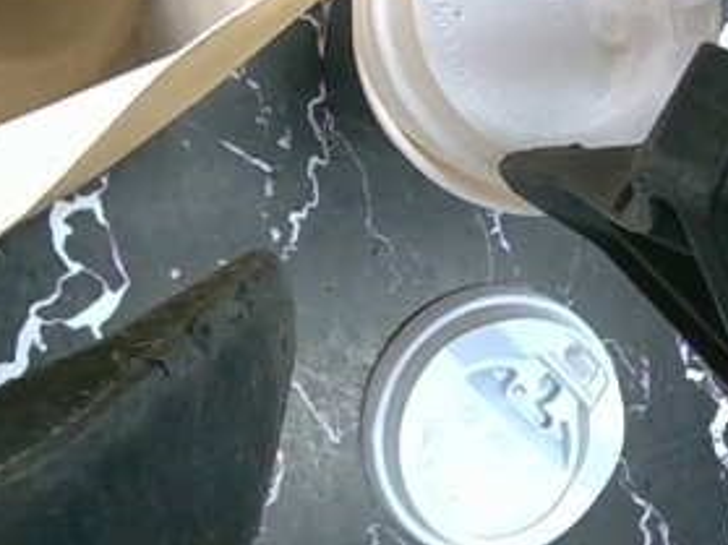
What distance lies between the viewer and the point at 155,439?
107 mm

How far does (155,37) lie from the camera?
1.060ft

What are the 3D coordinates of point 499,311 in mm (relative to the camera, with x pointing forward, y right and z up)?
(374, 45, -13)

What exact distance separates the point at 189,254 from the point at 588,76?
152mm

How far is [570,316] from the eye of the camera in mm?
383

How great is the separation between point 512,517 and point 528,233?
94mm

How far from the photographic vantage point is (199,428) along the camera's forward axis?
11.9 cm

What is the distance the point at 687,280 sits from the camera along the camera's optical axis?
0.212 meters

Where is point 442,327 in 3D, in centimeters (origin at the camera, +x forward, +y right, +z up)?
(37.3, 2.6, -1.7)

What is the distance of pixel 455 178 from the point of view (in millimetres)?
264

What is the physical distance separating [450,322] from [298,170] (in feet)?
0.226

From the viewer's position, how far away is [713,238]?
5.36 inches

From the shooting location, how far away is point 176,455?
0.372ft

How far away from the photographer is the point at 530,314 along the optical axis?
37.5 centimetres

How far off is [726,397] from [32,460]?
362mm

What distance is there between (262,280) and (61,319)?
225 millimetres

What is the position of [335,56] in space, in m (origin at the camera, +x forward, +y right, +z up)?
(0.363, -0.008, 0.069)
